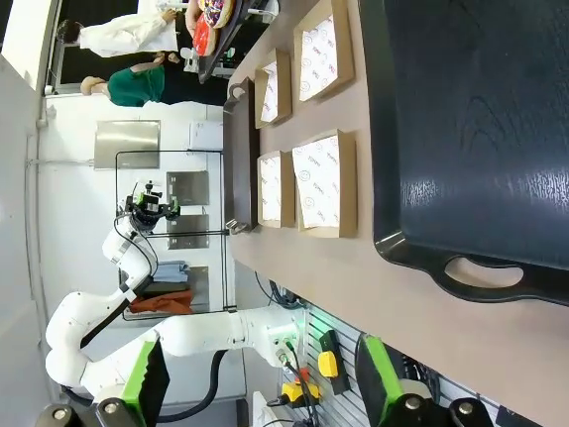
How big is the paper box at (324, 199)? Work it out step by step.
Actual size ≈ 14.8 cm
Opposite edges: (324, 134), (324, 237)
Apparent size = 237 − 134 = 103 px
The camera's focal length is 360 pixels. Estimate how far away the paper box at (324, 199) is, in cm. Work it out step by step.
Distance = focal length × actual size / apparent size = 360 × 14.8 / 103 = 51.7 cm
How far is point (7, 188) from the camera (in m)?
2.913
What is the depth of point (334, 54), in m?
0.458
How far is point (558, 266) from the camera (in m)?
0.191
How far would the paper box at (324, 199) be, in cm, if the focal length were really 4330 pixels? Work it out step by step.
Distance = focal length × actual size / apparent size = 4330 × 14.8 / 103 = 622.2 cm
